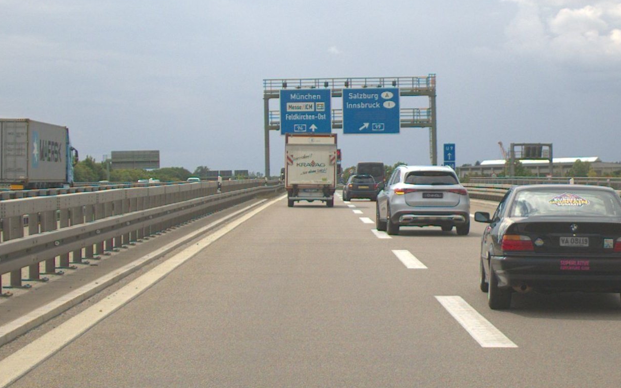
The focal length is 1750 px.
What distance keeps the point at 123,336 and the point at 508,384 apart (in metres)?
4.51

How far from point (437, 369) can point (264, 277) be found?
10.9 m

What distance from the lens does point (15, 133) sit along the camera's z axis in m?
78.2

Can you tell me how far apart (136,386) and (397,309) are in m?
6.82

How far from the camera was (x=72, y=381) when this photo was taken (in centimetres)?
1235

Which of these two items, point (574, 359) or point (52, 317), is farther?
point (52, 317)

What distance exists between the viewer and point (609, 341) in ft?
50.0

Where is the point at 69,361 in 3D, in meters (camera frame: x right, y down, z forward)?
(-1.87, 1.29, 13.58)

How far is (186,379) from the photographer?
41.0 feet

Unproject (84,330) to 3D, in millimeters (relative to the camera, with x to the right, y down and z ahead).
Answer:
(-2102, 1259, 16273)

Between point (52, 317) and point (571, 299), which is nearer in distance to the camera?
point (52, 317)

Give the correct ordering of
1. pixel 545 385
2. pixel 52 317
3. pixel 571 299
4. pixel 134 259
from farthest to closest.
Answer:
pixel 134 259 > pixel 571 299 > pixel 52 317 > pixel 545 385

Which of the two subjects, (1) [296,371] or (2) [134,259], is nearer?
(1) [296,371]

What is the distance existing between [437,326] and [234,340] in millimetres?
2370

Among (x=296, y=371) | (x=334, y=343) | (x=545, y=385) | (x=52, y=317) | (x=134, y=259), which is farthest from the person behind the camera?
(x=134, y=259)

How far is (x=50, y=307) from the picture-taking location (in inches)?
704

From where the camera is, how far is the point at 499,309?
18.7 meters

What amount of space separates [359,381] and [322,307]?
6.58 metres

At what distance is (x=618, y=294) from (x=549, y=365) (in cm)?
396

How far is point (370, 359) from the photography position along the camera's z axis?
13871mm

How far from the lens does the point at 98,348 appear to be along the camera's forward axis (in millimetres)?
14554

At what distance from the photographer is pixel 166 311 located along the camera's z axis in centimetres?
1839

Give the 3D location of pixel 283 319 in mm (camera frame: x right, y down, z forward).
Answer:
(-269, 1245, 17544)
